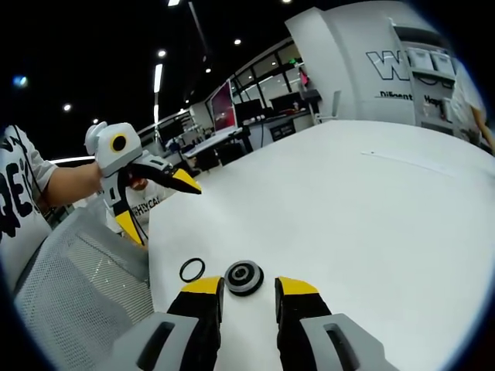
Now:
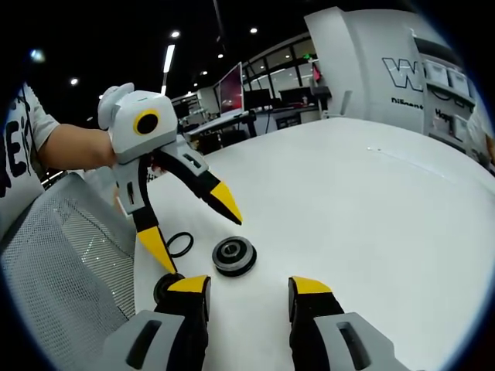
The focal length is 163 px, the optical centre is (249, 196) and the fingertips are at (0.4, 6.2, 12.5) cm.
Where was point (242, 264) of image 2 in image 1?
[251, 285]
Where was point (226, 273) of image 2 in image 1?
[237, 293]
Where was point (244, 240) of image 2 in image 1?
[251, 263]
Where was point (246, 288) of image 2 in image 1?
[256, 306]
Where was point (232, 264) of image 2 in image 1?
[242, 286]
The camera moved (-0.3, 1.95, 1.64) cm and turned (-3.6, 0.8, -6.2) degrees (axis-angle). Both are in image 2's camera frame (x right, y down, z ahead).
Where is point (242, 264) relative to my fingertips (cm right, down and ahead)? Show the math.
Match in image 1: (251, 285)
Lens distortion: too large to triangulate
Depth by eye: about 14.3 cm
Right of the camera: about -0.6 cm
Down from the camera: about 6.4 cm
Offset = (right, down, depth) - fingertips = (-0.6, 6.4, 14.3) - (0.4, 6.2, 12.5) = (-1.0, 0.2, 1.8) cm
Between the fingers? no
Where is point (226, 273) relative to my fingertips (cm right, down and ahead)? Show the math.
Match in image 1: (237, 293)
Lens distortion: too large to triangulate
Depth by eye: about 14.7 cm
Right of the camera: about -2.3 cm
Down from the camera: about 7.6 cm
Offset = (right, down, depth) - fingertips = (-2.3, 7.6, 14.7) - (0.4, 6.2, 12.5) = (-2.7, 1.4, 2.2) cm
Between the fingers? no
